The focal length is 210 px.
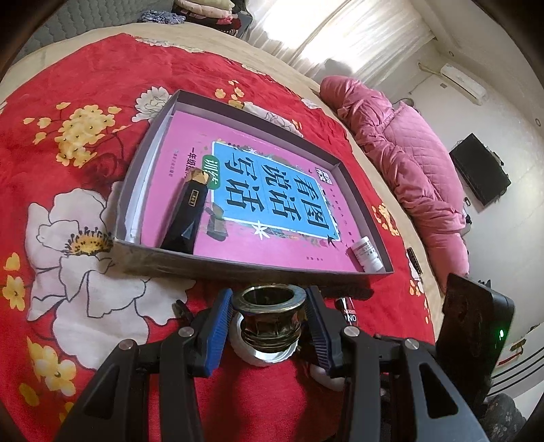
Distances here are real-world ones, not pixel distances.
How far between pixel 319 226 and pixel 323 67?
2.968 meters

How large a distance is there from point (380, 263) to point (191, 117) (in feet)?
1.019

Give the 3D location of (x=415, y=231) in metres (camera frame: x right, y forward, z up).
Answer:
(0.557, 0.656, 0.024)

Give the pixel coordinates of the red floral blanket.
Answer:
[68,203]

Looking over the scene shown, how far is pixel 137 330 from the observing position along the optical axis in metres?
0.096

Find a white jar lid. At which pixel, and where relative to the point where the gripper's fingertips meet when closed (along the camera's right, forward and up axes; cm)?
(258,355), offset (-0.7, -1.1, -4.1)

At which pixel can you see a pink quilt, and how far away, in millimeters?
[407, 142], 759 millimeters

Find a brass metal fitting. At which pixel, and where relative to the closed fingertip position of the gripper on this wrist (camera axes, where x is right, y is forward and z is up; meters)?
[268, 314], offset (0.000, -0.031, -0.004)

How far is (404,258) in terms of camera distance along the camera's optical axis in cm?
39.2

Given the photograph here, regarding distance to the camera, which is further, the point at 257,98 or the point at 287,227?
the point at 257,98

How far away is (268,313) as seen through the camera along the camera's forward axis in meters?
0.099

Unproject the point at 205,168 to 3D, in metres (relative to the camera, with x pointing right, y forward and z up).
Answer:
(-0.064, 0.194, 0.070)

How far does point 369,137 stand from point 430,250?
1.715ft

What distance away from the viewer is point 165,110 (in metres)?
0.173

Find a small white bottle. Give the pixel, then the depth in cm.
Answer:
[366, 254], 24.4 cm

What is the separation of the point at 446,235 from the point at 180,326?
0.831 meters

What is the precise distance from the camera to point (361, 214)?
1.007 ft

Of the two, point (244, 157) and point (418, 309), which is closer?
point (244, 157)

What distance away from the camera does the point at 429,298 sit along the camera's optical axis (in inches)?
16.73

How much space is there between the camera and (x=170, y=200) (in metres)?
0.154

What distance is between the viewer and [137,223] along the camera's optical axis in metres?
0.125

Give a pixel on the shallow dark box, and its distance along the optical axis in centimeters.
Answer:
(238,264), 12.5 centimeters

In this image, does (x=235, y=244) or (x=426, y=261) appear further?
(x=426, y=261)
